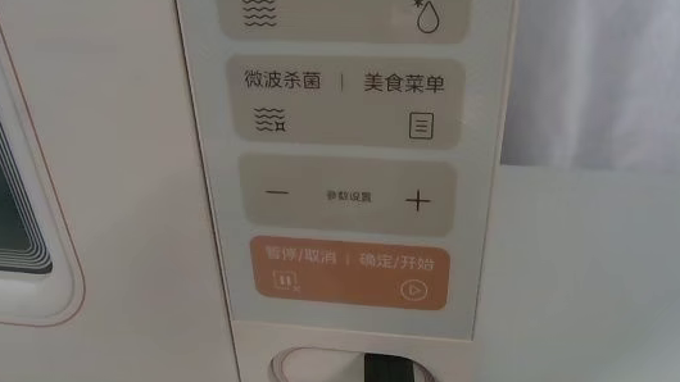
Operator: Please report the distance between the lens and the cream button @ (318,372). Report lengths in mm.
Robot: 174 mm.
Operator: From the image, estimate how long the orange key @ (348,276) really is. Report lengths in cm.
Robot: 5.9 cm.
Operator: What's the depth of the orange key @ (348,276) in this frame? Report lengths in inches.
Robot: 5.9 in.
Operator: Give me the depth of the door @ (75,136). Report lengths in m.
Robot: 0.142 m.
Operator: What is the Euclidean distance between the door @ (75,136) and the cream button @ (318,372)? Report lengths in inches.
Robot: 4.2 in.
